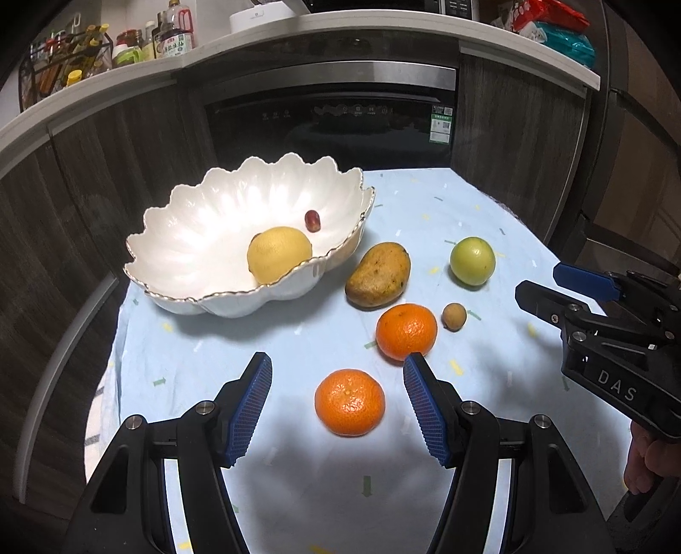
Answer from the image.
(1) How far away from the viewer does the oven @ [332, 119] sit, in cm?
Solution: The oven @ [332, 119] appears at a camera distance of 48 centimeters.
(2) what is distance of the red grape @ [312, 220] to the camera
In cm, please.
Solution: Looking through the camera, the red grape @ [312, 220] is about 30 centimeters away.
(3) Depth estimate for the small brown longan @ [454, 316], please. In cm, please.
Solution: Relative to the camera, the small brown longan @ [454, 316] sits at a depth of 21 centimeters.
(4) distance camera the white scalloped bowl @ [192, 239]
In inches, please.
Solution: In camera coordinates, the white scalloped bowl @ [192, 239] has a depth of 12 inches.
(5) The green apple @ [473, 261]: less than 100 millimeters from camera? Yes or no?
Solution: no
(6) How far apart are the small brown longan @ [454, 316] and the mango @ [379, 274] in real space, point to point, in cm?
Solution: As the crow flies, the small brown longan @ [454, 316] to the mango @ [379, 274] is 8 centimeters.
